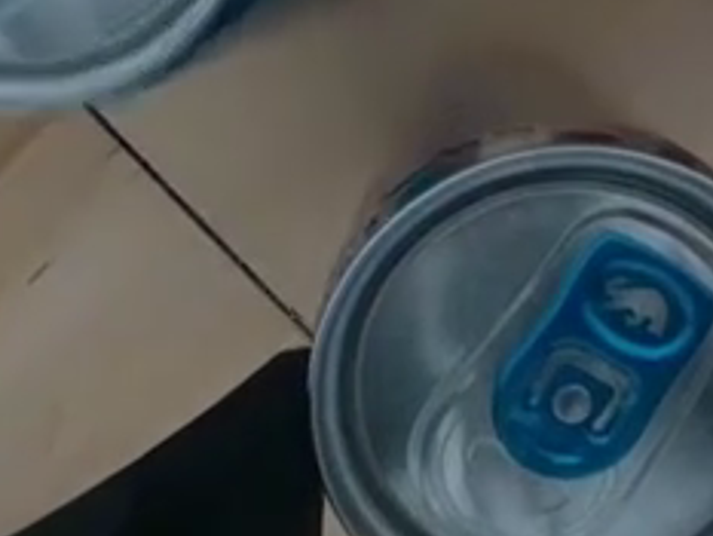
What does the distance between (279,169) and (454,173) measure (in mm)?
144

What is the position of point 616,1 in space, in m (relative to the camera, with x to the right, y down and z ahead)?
(0.057, -0.058, 0.208)

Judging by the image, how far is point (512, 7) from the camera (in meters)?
0.212

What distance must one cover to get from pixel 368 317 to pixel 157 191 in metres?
0.201

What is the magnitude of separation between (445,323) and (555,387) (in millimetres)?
12

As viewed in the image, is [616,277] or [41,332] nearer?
[616,277]

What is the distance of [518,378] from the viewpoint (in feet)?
0.299

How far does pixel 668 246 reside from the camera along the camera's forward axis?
8.9cm

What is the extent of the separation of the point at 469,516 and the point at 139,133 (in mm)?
160

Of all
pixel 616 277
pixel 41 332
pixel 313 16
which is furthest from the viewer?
pixel 41 332

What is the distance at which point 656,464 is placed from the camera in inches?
3.65

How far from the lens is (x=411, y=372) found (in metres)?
0.093

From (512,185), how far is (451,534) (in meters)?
0.034

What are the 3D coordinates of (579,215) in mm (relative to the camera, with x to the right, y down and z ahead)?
(21, -5, 89)

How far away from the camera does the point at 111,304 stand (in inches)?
11.70

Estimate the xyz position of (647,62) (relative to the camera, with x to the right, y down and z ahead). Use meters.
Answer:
(0.064, -0.045, 0.211)

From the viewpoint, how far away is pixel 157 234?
28.8 centimetres

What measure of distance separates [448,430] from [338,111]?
0.141m

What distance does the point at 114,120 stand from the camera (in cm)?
23.3

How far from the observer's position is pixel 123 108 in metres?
0.232

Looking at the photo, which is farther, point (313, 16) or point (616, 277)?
point (313, 16)

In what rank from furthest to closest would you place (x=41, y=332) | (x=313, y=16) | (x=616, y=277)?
(x=41, y=332), (x=313, y=16), (x=616, y=277)
